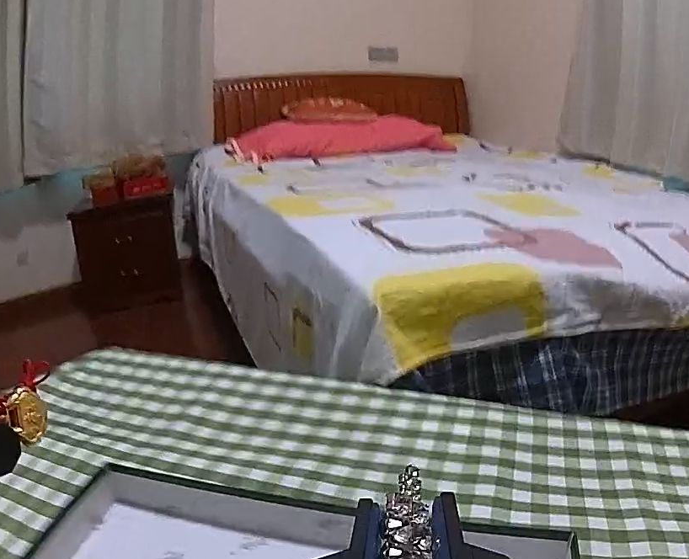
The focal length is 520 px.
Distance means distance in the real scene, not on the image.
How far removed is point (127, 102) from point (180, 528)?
2.280 meters

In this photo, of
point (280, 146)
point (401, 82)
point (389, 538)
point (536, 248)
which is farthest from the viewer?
point (401, 82)

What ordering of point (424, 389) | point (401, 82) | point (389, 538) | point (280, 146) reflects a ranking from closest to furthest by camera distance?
point (389, 538) < point (424, 389) < point (280, 146) < point (401, 82)

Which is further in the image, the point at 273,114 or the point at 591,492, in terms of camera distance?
the point at 273,114

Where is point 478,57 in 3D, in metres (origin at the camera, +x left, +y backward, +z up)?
(-0.698, -2.667, 1.282)

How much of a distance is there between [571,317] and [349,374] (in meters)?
0.289

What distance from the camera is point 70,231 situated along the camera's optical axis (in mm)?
2287

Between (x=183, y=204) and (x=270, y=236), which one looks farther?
(x=183, y=204)

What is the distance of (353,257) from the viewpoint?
0.651 meters

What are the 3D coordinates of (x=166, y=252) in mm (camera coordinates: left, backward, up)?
(771, -2159, 138)

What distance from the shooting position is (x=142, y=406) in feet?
1.680

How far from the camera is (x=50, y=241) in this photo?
89.09 inches

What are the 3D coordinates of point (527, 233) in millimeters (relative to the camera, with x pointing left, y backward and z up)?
(-283, -777, 79)

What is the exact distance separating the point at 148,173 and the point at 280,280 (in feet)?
5.098

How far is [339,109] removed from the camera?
7.364 ft

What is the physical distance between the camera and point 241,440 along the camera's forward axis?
0.444 m

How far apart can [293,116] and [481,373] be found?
1.964 metres

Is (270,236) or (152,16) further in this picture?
(152,16)

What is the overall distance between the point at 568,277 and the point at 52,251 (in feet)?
7.901

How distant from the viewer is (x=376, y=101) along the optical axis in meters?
2.650

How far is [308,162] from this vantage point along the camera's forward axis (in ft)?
6.263

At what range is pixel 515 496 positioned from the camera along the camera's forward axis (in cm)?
34.5

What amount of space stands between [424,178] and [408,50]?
166.7 centimetres
